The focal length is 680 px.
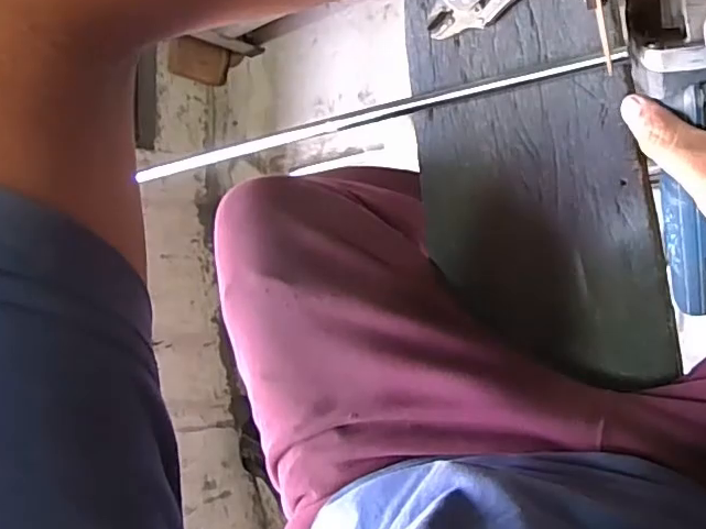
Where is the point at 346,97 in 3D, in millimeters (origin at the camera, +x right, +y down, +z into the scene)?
(-17, -326, 1322)

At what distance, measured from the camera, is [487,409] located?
521 millimetres

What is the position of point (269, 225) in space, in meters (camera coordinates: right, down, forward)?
(-0.081, -0.035, 0.648)

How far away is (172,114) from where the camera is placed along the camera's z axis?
57.88 inches

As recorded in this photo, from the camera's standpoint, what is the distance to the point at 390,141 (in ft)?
3.956

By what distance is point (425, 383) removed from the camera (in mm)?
551

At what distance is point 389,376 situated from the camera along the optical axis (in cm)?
56.5

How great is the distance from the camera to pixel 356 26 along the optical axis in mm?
1307

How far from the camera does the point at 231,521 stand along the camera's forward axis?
1.424 m

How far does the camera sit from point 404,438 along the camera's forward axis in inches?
21.58

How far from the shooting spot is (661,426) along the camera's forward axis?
0.453 metres
